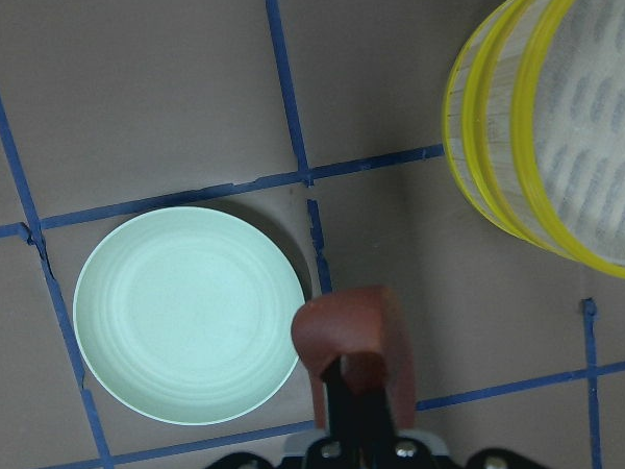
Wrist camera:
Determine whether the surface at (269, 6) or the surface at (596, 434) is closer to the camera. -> The surface at (269, 6)
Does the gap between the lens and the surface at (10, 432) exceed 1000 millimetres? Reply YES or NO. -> NO
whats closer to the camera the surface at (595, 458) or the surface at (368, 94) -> The surface at (368, 94)
